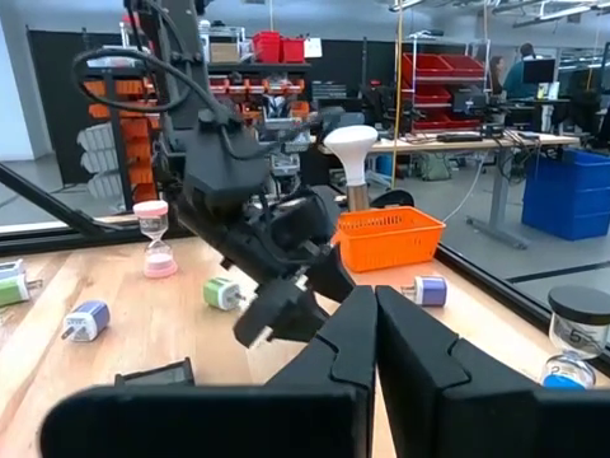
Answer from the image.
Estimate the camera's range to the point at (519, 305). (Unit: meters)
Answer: 0.449 meters.
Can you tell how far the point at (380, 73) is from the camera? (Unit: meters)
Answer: 3.999 meters.
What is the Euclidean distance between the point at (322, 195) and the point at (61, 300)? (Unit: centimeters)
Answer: 36.6 centimeters.
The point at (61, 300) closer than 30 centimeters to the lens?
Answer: No.
